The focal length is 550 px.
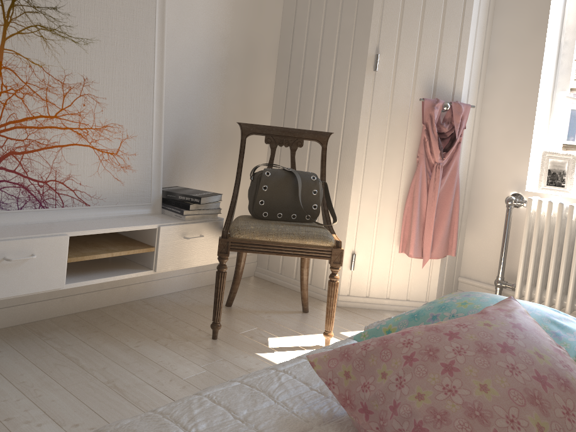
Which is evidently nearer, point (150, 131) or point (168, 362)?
point (168, 362)

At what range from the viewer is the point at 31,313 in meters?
2.31

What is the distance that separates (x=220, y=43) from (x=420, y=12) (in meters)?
1.03

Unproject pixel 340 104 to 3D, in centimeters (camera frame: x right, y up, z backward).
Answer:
(27, 58, -286)

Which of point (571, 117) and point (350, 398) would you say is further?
point (571, 117)

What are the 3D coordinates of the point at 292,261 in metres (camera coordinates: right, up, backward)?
(0.02, -0.25, -3.14)

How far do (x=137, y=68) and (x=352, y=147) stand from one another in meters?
1.13

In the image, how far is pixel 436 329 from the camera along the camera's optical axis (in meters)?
0.82

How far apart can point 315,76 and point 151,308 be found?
1.45 metres

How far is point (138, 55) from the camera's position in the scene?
2.34 meters

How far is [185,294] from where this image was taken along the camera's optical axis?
113 inches

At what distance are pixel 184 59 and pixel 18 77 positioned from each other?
847 millimetres

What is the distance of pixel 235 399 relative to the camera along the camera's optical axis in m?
0.86

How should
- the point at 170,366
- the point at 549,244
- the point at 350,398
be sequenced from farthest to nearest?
the point at 549,244 → the point at 170,366 → the point at 350,398

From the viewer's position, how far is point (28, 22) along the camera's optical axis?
1977mm

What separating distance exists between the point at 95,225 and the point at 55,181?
0.23 m

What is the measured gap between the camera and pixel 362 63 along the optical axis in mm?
2756

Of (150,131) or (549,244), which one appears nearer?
(150,131)

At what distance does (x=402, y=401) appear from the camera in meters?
0.73

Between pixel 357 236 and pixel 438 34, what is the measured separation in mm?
1110

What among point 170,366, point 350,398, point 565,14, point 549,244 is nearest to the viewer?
point 350,398

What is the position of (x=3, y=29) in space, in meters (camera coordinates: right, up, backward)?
(-1.01, 0.66, -1.91)

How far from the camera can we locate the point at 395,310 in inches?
117
